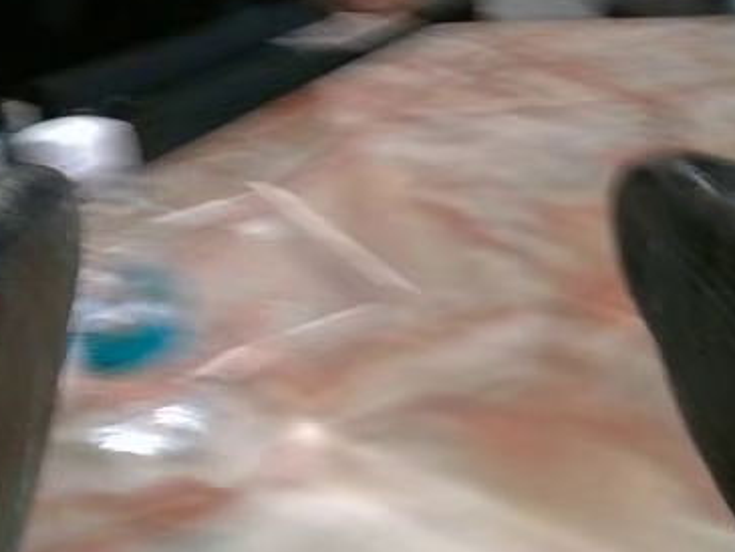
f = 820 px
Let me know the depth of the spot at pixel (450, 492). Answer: About 11.9 in.
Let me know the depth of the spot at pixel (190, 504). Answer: About 12.0 in.
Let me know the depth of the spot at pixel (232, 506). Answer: About 11.9 in.
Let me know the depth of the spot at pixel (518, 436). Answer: About 12.9 in.
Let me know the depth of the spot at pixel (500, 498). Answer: About 11.7 in.
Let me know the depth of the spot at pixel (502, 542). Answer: About 11.0 in.
